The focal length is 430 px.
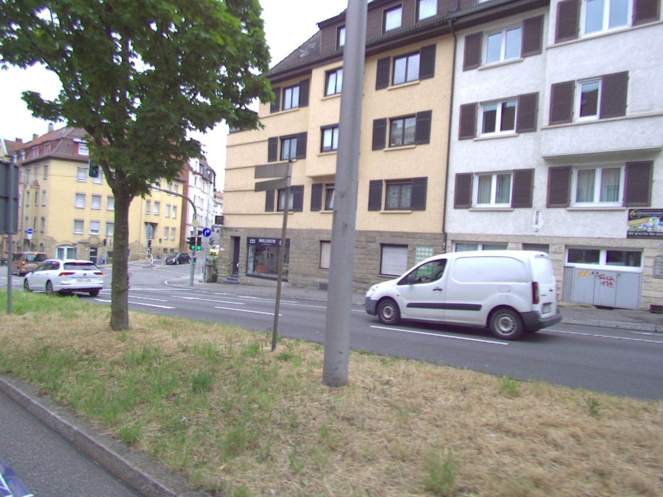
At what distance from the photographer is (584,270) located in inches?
300

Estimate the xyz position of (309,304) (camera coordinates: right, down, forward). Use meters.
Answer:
(-0.87, 2.09, 16.32)

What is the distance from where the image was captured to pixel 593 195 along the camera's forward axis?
15790 mm

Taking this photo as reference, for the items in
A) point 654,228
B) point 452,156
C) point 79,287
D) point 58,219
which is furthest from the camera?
point 58,219

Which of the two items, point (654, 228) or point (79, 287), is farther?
point (79, 287)

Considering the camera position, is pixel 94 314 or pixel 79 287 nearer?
pixel 94 314

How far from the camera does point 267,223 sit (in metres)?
26.3

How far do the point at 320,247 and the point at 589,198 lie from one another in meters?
12.9

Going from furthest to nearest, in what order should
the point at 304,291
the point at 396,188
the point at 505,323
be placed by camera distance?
the point at 304,291 > the point at 396,188 > the point at 505,323

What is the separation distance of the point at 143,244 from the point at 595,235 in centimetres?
5414

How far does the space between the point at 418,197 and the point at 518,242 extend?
16.0 feet

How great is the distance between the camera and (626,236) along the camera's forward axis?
48.2 ft

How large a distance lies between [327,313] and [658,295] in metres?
10.8

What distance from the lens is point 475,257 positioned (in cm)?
894

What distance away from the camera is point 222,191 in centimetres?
2918

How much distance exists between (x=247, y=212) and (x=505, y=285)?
2135 cm

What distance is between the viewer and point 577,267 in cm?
770

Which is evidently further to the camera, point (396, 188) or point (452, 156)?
point (396, 188)

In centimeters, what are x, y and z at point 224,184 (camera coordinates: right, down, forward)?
(-733, -426, 2913)

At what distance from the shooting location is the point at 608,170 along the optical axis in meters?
15.5

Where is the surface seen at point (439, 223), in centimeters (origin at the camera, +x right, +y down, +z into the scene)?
(482, -108, 1905)

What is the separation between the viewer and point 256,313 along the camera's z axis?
11902mm

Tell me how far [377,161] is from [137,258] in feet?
147
